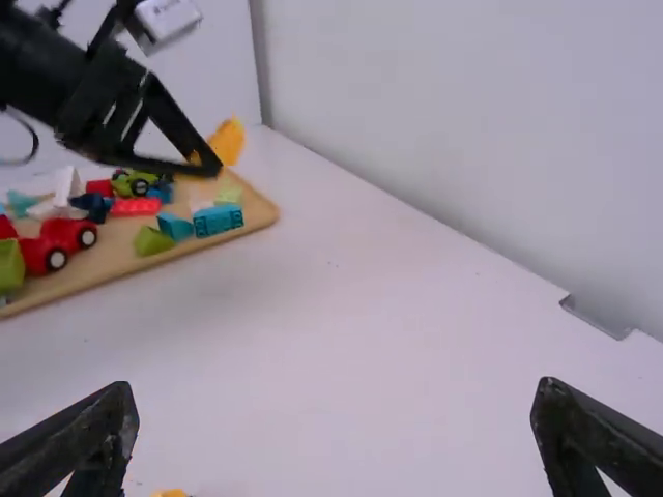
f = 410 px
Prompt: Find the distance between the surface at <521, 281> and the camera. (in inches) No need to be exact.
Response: 18

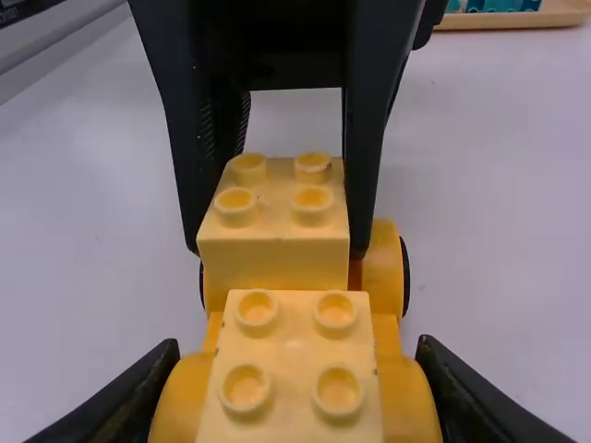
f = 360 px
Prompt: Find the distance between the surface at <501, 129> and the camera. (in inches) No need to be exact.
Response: 8

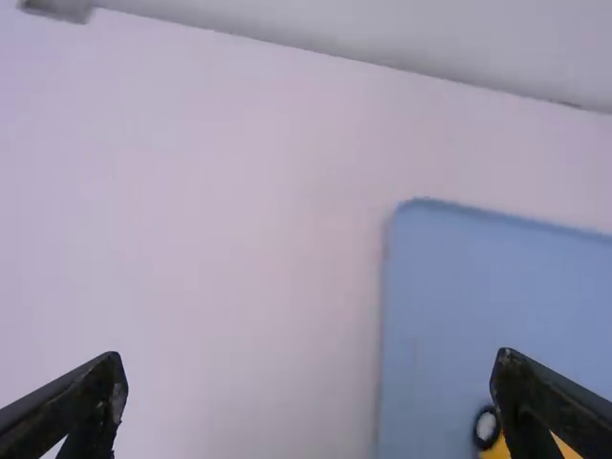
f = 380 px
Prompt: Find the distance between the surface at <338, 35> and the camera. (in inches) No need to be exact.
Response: 16

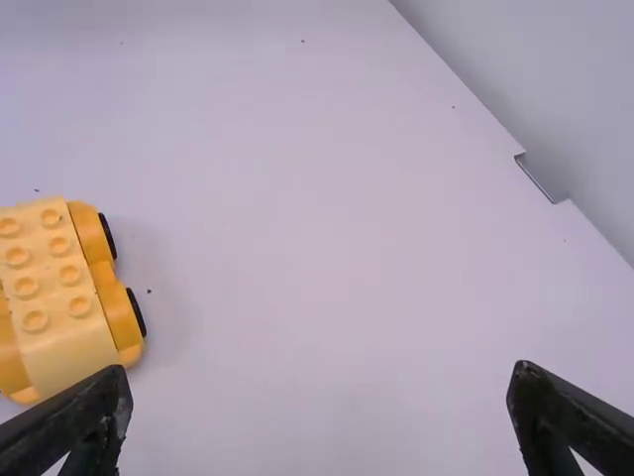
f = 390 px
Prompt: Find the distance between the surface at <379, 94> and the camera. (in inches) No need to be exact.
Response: 15

